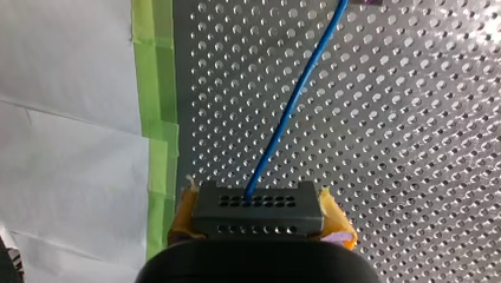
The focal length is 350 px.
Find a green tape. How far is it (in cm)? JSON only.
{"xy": [155, 118], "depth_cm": 45.5}
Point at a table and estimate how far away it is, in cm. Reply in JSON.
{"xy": [414, 147], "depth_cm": 40.1}
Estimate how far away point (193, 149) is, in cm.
46.1
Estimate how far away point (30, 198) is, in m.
0.58
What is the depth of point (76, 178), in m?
0.53
